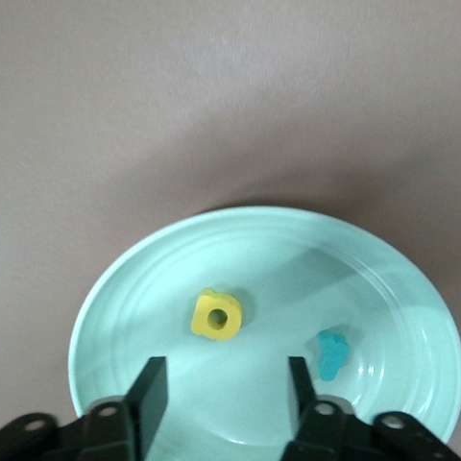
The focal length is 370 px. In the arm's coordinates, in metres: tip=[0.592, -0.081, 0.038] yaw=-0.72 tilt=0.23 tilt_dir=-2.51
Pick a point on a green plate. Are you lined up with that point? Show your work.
Green plate: pixel (113, 307)
Going straight down, the gripper lands at: (232, 337)
Offset right in the picture ~ -0.058 m
Offset up in the picture ~ 0.019 m
Picture right, in the arm's axes = (cos(yaw), sin(yaw)) = (cos(-0.72), sin(-0.72)) = (0.752, -0.659)
Picture up, in the arm's axes = (-sin(yaw), cos(yaw)) = (0.659, 0.752)
Move = offset right * picture right + offset up * picture up = -0.058 * (0.752, -0.659) + 0.019 * (0.659, 0.752) = (-0.031, 0.053) m
Goal = tip + move = (0.592, -0.081) + (-0.031, 0.053) = (0.561, -0.028) m
Distance to move = sqrt((-0.031)**2 + 0.053**2) = 0.061 m
Lined up (within 0.02 m)? 0.061 >= 0.02, so no
